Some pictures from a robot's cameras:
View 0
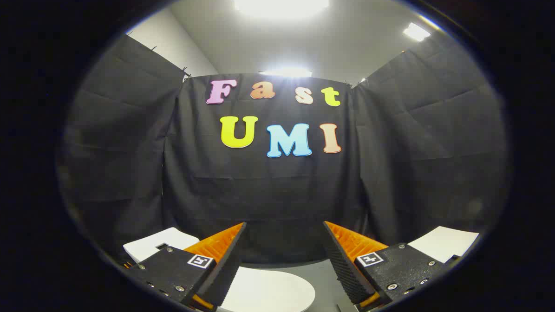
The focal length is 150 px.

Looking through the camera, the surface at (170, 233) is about 0.48 m away.
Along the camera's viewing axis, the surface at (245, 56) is 2.62 m out.
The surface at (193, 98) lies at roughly 1.25 m from the camera.
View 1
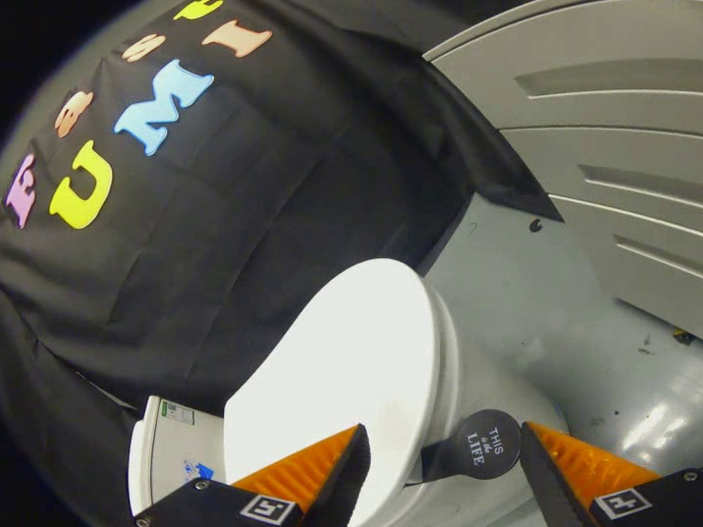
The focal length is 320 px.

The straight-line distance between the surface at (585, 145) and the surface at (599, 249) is 0.20 m.
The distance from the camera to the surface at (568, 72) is 0.14 m.
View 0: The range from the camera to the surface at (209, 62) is 2.67 m.
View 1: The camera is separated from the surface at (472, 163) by 1.01 m.
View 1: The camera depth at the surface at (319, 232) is 1.09 m.
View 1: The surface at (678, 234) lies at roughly 0.16 m from the camera.
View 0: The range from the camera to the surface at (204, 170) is 1.13 m.
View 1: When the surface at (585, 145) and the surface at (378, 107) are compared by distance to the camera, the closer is the surface at (585, 145).
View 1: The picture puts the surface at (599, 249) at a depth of 0.31 m.
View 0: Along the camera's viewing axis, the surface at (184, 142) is 1.11 m out.
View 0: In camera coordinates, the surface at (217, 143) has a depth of 1.21 m.
